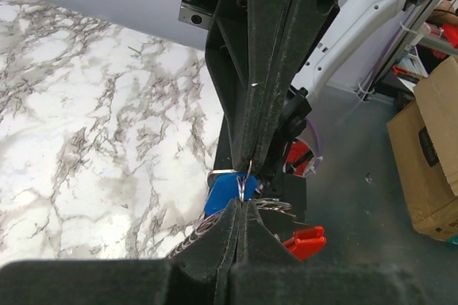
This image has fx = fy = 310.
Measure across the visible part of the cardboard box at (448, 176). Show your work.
Actual size ≈ 33.0 cm
Opposite edges: (448, 59), (448, 241)
Size in pixels = 241 - 59 = 182 px
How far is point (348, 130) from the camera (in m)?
0.677
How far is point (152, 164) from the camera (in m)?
0.476
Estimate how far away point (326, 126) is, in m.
0.663
